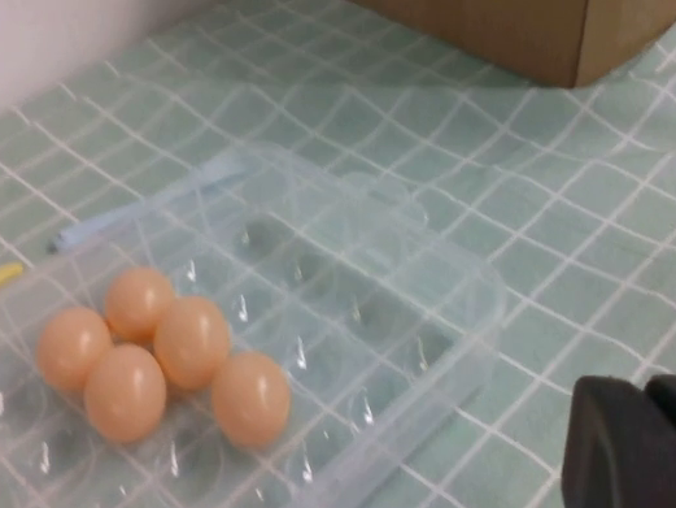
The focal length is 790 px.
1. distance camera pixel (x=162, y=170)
25.1 in
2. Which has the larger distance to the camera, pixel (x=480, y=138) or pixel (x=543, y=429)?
pixel (x=480, y=138)
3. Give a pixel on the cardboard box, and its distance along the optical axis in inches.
(x=504, y=1), 26.3 in
